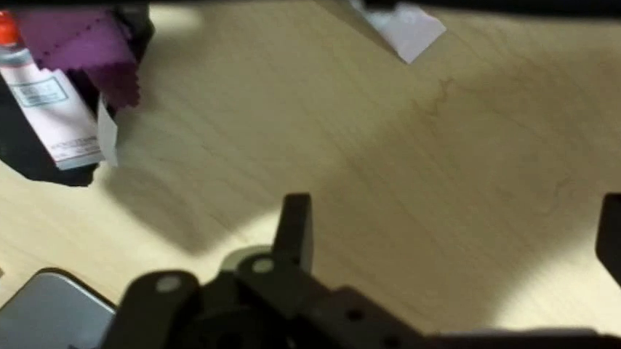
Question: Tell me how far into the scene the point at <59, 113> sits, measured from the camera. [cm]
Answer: 24 cm

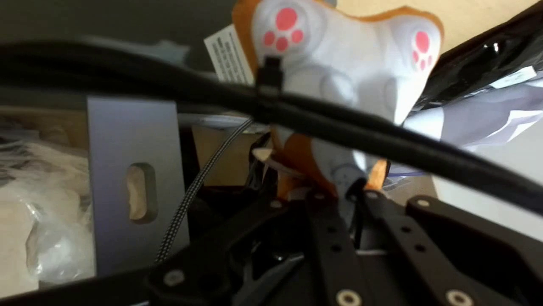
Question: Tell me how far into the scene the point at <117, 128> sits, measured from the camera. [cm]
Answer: 25 cm

